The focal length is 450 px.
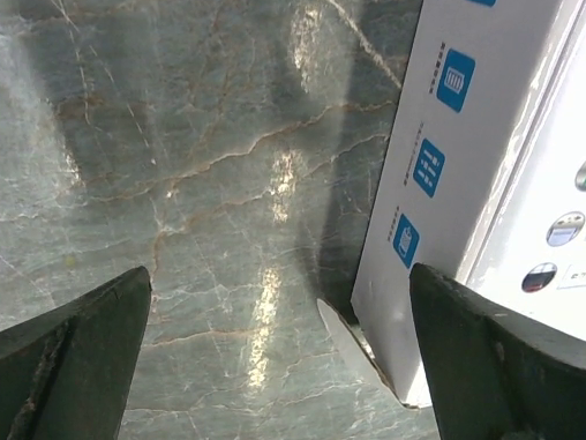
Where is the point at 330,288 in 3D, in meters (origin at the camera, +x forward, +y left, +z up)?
(0.217, -0.018, -0.033)

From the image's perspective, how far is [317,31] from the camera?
0.487 feet

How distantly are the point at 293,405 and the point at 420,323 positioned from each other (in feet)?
0.497

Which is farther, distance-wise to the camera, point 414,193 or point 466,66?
point 414,193

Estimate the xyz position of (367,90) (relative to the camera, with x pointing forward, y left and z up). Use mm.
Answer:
(165, -27, 47)

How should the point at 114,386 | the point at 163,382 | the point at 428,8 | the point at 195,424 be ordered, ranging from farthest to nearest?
the point at 195,424
the point at 163,382
the point at 428,8
the point at 114,386

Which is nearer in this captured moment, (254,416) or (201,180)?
(201,180)

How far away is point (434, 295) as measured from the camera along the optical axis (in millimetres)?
127

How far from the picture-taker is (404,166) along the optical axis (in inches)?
6.59

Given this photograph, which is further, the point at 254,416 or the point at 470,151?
the point at 254,416

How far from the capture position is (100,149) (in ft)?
0.496

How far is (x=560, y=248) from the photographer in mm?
145

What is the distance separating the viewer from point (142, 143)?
154mm

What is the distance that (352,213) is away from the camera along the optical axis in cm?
19.5

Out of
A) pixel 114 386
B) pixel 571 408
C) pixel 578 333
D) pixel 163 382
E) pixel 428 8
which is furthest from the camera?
pixel 163 382

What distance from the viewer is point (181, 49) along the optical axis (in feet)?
0.461

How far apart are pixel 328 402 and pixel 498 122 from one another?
20.4 centimetres

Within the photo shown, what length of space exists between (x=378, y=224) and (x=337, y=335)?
73 mm

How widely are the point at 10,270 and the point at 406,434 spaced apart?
27.4 centimetres

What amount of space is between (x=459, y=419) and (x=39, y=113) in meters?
0.148

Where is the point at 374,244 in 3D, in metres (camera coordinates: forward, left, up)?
(0.194, -0.035, -0.010)

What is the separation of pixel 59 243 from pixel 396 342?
134mm

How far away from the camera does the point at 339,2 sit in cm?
14.5
